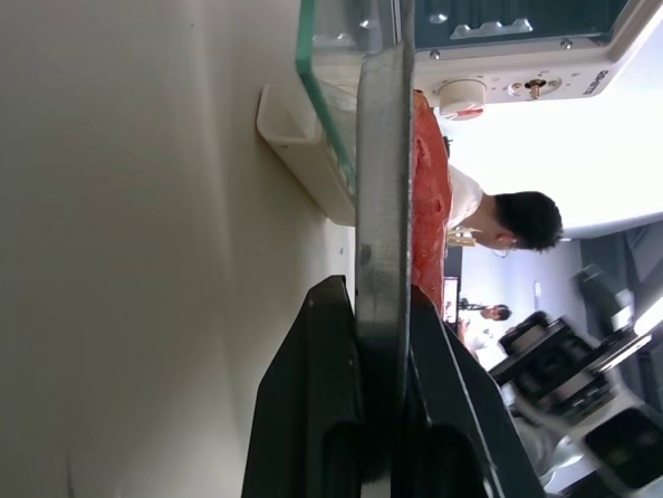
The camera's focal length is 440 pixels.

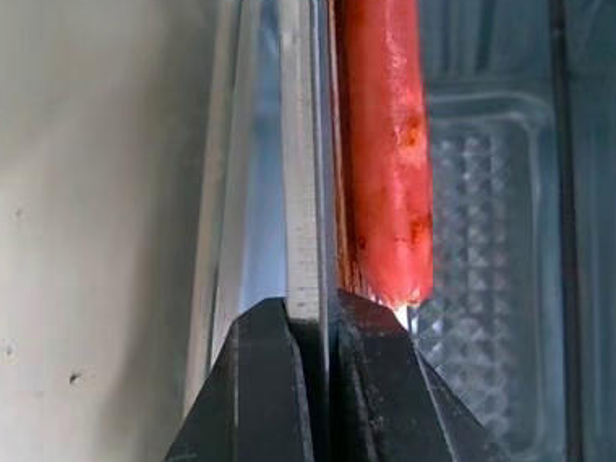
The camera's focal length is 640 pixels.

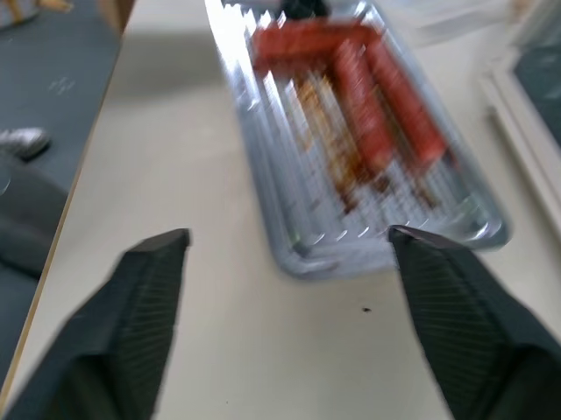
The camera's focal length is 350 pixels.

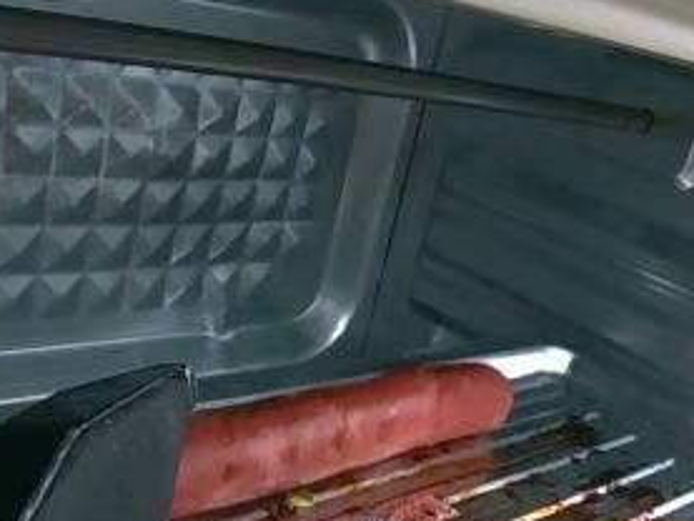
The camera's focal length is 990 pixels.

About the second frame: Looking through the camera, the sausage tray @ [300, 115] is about 8.4 cm away.
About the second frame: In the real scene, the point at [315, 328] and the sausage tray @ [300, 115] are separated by 2.8 cm, point to point.
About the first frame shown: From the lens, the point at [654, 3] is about 29.0 cm away.
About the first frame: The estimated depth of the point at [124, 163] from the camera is 8.4 cm.
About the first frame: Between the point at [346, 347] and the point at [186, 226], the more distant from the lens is the point at [186, 226].
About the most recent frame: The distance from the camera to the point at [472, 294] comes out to 40.9 cm.
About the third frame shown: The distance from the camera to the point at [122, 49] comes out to 31.5 cm.
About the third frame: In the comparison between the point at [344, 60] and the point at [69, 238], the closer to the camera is the point at [69, 238].
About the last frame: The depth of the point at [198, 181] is 34.0 cm.
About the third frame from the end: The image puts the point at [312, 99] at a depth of 8.4 cm.
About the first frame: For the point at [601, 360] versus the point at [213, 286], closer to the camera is the point at [213, 286].
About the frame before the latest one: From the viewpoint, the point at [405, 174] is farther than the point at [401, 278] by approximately 15.4 cm.
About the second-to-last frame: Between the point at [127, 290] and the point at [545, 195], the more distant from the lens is the point at [545, 195].
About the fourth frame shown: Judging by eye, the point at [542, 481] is 30.7 cm from the camera.
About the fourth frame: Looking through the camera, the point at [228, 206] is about 35.5 cm away.
